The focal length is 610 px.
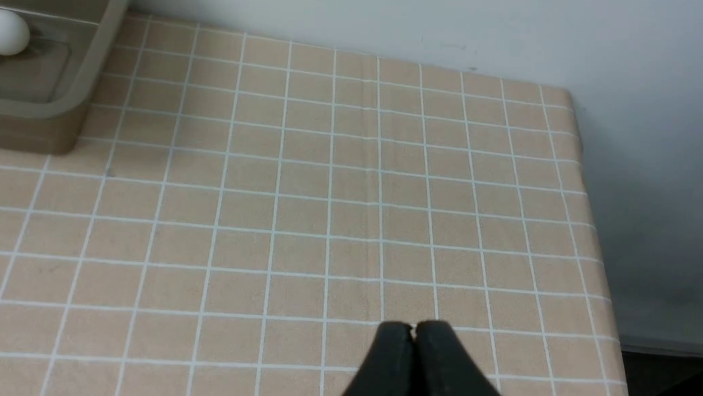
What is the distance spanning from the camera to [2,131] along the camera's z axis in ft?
1.659

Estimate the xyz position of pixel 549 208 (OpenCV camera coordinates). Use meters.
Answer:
(0.199, 0.010, 0.606)

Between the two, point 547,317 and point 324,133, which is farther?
point 324,133

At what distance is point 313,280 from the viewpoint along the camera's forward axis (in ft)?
1.701

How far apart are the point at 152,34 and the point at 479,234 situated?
1.269ft

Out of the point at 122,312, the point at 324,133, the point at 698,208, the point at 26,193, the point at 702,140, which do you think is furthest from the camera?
the point at 698,208

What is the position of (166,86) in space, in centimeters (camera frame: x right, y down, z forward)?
(-17.7, -10.8, 61.0)

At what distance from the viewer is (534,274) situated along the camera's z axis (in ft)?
1.831

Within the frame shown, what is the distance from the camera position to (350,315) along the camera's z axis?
506mm

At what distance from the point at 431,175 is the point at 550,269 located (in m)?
0.145

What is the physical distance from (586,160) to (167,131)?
1.793ft

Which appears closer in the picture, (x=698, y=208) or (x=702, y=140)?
(x=702, y=140)

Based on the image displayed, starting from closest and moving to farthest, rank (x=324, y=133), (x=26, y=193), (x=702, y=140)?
(x=26, y=193) < (x=324, y=133) < (x=702, y=140)

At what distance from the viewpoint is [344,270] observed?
0.529m

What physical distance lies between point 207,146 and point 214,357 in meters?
0.202

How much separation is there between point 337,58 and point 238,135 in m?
0.153

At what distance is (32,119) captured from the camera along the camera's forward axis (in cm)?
45.7

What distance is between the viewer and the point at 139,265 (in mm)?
502

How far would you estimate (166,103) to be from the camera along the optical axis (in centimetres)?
59.8

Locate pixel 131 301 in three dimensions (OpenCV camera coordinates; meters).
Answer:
(-0.168, 0.080, 0.484)

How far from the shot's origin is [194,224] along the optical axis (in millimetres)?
531

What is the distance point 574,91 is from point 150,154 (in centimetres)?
47.8

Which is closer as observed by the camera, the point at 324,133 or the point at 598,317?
the point at 598,317
